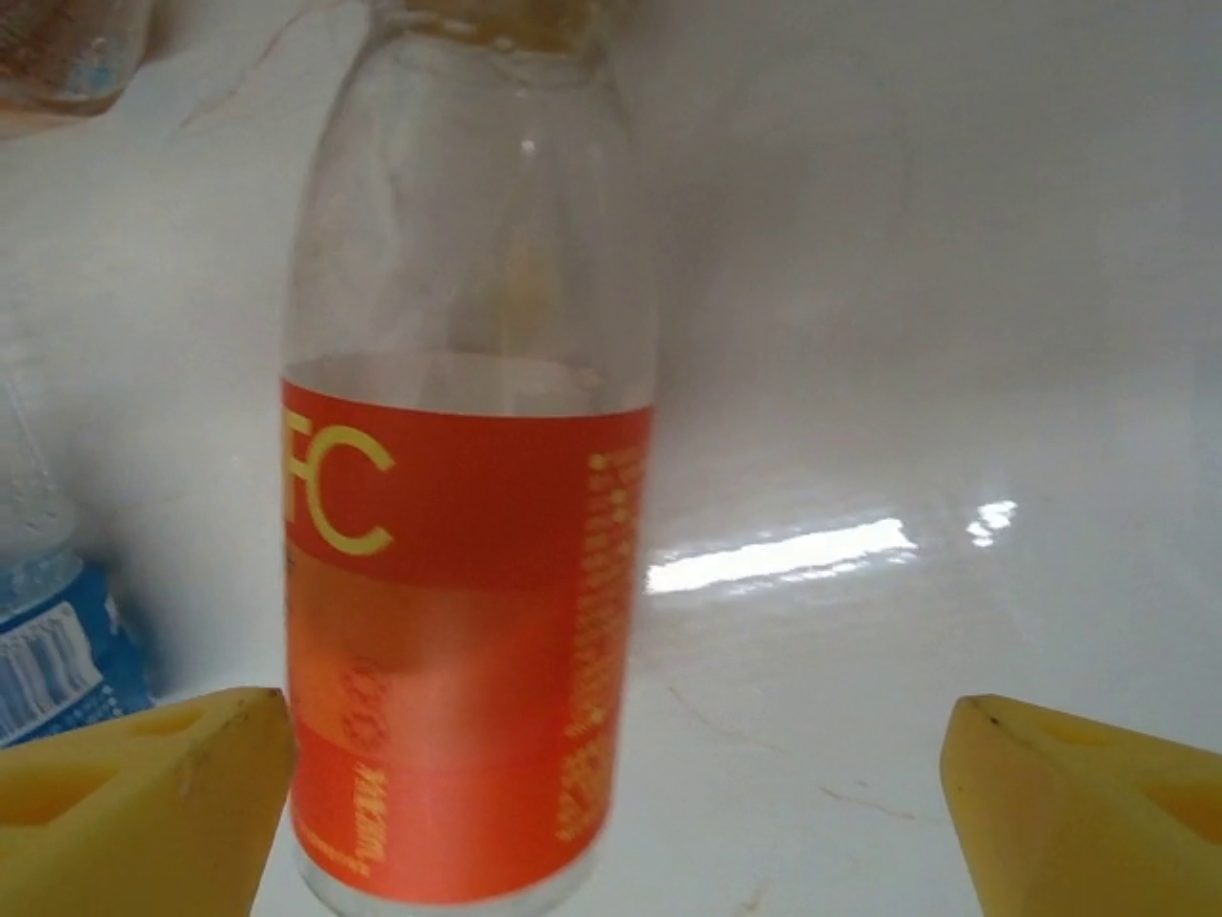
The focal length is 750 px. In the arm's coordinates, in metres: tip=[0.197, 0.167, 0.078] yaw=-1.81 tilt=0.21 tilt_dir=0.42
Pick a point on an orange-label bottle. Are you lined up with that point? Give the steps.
Orange-label bottle: pixel (468, 612)
Spot straight below the gripper: (636, 638)
Gap right in the image ~ -0.020 m
Gap up in the image ~ 0.012 m
Image right, in the arm's axes = (cos(yaw), sin(yaw)) = (cos(-1.81), sin(-1.81)) = (-0.237, -0.972)
Image up, in the arm's axes = (-sin(yaw), cos(yaw)) = (0.972, -0.237)
Move = gap right * image right + gap up * image up = -0.020 * (-0.237, -0.972) + 0.012 * (0.972, -0.237) = (0.016, 0.017) m
Goal = tip + move = (0.197, 0.167) + (0.016, 0.017) = (0.213, 0.184) m
Length of the move = sqrt(0.016**2 + 0.017**2) = 0.023 m
Lined up (within 0.02 m)? 0.023 >= 0.02, so no
